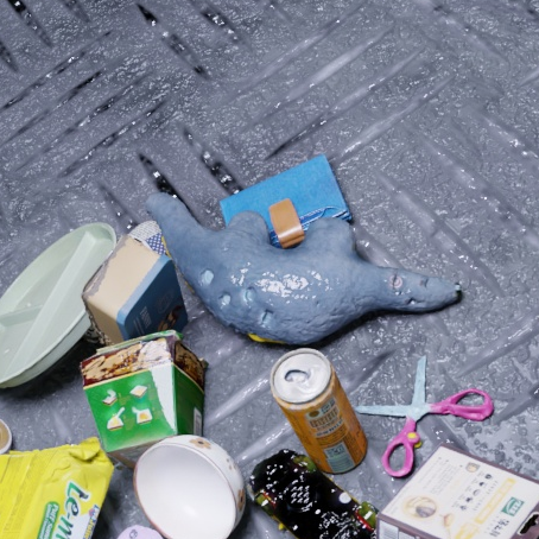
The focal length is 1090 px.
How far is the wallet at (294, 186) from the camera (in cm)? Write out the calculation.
Edge pixels: (224, 221), (334, 174)
Actual size ≈ 13.3 cm
Apparent size = √((334 - 224)² + (221 - 174)²) = 120 px
Distance = focal length · actual size / apparent size = 1090 · 13.3 / 120 = 120.8 cm
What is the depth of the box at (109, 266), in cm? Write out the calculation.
Edge pixels: (155, 223), (88, 335)
Actual size ≈ 14.9 cm
Apparent size = √((155 - 88)² + (335 - 223)²) = 131 px
Distance = focal length · actual size / apparent size = 1090 · 14.9 / 131 = 124.0 cm
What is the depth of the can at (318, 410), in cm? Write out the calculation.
Edge pixels: (288, 352), (348, 471)
Actual size ≈ 12.3 cm
Apparent size = √((348 - 288)² + (471 - 352)²) = 133 px
Distance = focal length · actual size / apparent size = 1090 · 12.3 / 133 = 100.8 cm
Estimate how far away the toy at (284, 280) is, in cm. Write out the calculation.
Edge pixels: (170, 256), (460, 298)
Actual size ≈ 30.2 cm
Apparent size = √((460 - 170)² + (298 - 256)²) = 293 px
Distance = focal length · actual size / apparent size = 1090 · 30.2 / 293 = 112.3 cm
